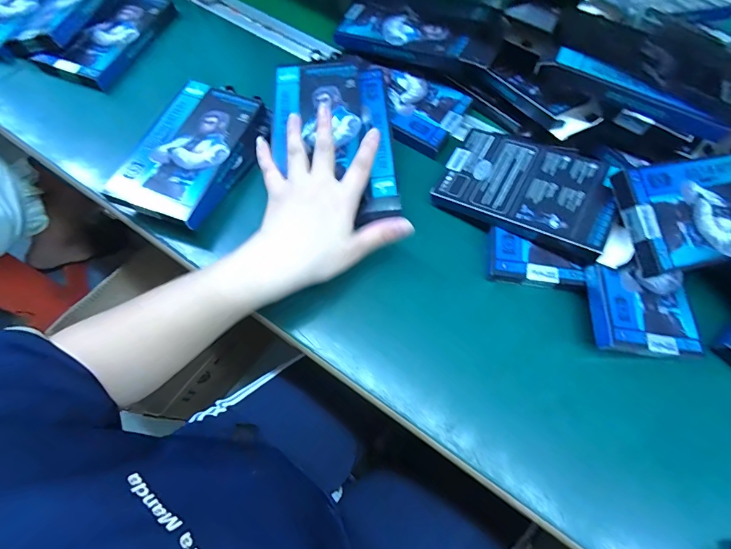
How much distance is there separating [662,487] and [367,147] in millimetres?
379

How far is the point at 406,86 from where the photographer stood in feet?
1.464

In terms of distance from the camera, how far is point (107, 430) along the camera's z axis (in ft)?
0.807

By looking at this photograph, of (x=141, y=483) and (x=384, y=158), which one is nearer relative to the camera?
(x=141, y=483)

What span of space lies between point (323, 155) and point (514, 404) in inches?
11.03

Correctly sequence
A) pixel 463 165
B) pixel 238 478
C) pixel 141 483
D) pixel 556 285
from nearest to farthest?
1. pixel 141 483
2. pixel 238 478
3. pixel 556 285
4. pixel 463 165

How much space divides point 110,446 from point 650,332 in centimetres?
42.1

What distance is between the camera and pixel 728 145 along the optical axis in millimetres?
381

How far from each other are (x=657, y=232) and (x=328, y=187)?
0.280m

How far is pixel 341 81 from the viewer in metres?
0.408

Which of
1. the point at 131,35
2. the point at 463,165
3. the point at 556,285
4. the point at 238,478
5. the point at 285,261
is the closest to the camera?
the point at 238,478

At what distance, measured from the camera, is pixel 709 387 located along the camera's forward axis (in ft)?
1.084

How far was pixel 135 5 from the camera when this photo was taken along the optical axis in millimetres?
511

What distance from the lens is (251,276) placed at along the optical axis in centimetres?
31.0

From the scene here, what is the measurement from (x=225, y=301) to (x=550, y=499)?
1.001ft

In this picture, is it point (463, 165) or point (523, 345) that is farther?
point (463, 165)

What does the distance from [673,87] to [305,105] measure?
0.358 m

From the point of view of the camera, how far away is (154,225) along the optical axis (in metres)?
0.411

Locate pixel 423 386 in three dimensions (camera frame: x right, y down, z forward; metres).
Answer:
(0.051, 0.100, 0.332)

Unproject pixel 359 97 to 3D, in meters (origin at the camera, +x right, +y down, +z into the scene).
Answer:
(-0.007, -0.196, 0.413)

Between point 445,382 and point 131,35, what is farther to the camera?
point 131,35

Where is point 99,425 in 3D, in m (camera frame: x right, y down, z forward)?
(-0.175, 0.099, 0.245)

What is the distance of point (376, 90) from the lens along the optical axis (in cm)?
42.0
